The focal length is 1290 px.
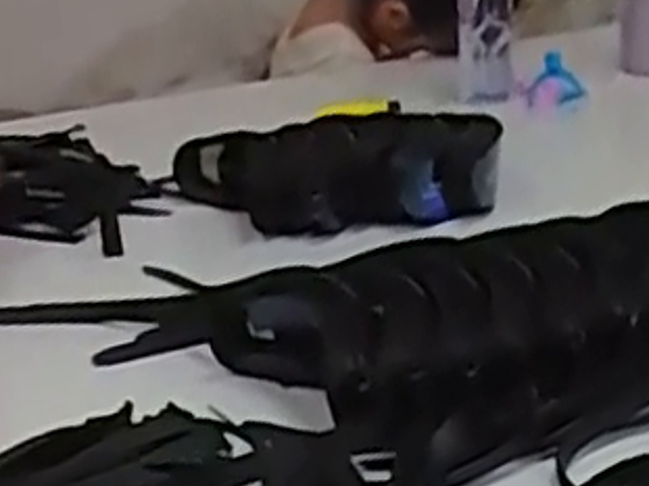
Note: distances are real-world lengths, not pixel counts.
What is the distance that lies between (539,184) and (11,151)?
0.507m

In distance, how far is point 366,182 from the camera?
3.324 ft

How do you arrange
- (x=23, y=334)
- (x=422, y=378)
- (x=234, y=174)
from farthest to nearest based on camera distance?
(x=234, y=174) > (x=23, y=334) > (x=422, y=378)

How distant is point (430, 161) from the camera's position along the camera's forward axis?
3.279ft

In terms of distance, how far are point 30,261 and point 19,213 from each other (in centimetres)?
8.6

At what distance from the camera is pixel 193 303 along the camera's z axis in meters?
0.859

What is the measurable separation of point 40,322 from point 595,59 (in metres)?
0.749

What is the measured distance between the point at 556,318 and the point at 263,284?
23.2 cm

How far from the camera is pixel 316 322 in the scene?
0.803 metres

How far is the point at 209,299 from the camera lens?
848mm

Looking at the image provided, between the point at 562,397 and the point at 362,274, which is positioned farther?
the point at 362,274

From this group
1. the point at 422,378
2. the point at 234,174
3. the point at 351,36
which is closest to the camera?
the point at 422,378

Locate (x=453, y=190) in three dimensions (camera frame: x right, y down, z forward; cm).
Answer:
(9.9, -4.0, 99.6)

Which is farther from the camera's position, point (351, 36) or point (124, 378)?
point (351, 36)

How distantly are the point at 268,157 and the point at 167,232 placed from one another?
129 mm

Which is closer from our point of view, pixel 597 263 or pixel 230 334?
pixel 597 263

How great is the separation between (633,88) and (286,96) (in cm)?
39.4

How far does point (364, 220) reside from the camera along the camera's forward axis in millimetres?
1029

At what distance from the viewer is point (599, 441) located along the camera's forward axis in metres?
0.676

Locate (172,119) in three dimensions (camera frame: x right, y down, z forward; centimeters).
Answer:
(-18.4, -14.9, 154.7)

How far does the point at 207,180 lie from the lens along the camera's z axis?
1.091 m

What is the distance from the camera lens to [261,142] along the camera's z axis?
1.044 meters

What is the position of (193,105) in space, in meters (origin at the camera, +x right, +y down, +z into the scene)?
(-0.159, -0.167, 1.554)
